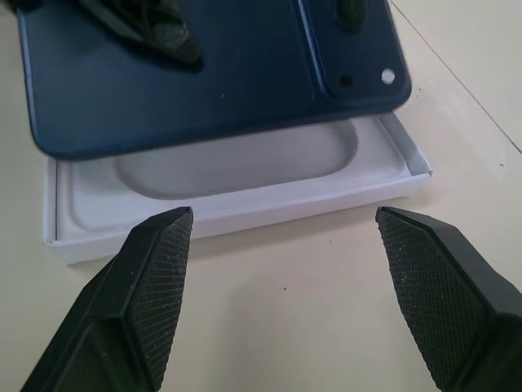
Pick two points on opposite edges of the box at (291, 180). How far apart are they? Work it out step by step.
Actual span ≈ 20.1 cm
Edges: (43, 213), (428, 162)
Span in pixels = √((428 − 43)² + (213 − 162)²) = 388 px
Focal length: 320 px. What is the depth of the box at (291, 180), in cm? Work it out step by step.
Distance = focal length × actual span ÷ span in pixels = 320 × 20.1 ÷ 388 = 16.6 cm
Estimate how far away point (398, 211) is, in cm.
9.2
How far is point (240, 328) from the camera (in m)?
0.136
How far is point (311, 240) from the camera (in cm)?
16.5
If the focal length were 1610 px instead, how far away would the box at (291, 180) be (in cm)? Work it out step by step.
Distance = focal length × actual span ÷ span in pixels = 1610 × 20.1 ÷ 388 = 83.4 cm
